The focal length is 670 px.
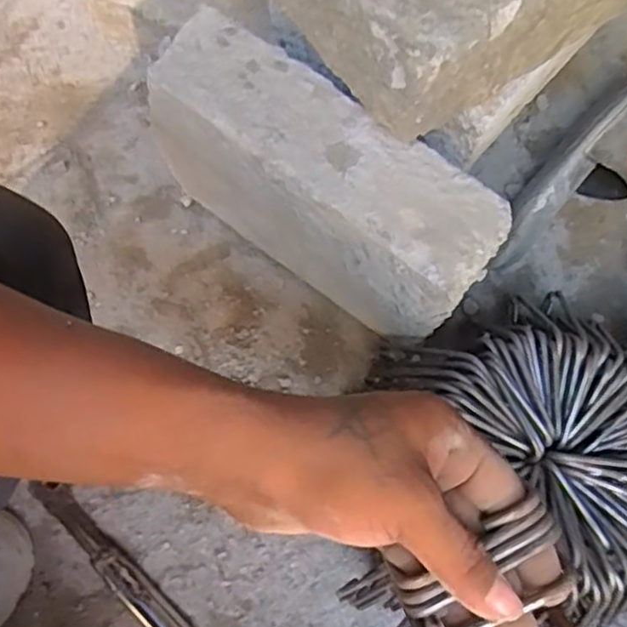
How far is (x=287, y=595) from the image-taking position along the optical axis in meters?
0.56

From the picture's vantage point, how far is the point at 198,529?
576mm

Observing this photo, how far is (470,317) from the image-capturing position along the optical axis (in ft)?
2.02

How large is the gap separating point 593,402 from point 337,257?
20.6 cm

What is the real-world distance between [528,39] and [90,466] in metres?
0.34

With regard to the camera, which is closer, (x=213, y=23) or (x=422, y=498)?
(x=422, y=498)

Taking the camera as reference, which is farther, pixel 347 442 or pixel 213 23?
pixel 213 23

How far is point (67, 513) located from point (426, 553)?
41.8 centimetres

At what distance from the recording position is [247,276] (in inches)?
24.86

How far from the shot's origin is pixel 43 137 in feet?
2.21

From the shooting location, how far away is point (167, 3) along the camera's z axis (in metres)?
0.63

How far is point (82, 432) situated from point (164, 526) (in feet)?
1.24

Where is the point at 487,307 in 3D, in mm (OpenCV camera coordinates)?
(160, -5, 616)

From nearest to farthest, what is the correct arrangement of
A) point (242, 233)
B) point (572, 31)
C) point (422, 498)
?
point (422, 498)
point (572, 31)
point (242, 233)

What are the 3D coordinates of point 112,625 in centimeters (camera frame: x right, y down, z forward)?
(-16.7, 25.9, 55.1)

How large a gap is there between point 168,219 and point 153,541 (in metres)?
0.30

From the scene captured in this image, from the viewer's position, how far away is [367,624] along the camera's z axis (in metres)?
0.56

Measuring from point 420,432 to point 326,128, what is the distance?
0.858 feet

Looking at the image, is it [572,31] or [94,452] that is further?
[572,31]

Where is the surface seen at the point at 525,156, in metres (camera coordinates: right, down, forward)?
(0.211, -0.157, 0.671)

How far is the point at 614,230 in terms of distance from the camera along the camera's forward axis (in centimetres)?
64.9

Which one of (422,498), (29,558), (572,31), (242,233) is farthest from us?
(242,233)

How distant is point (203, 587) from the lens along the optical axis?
564mm
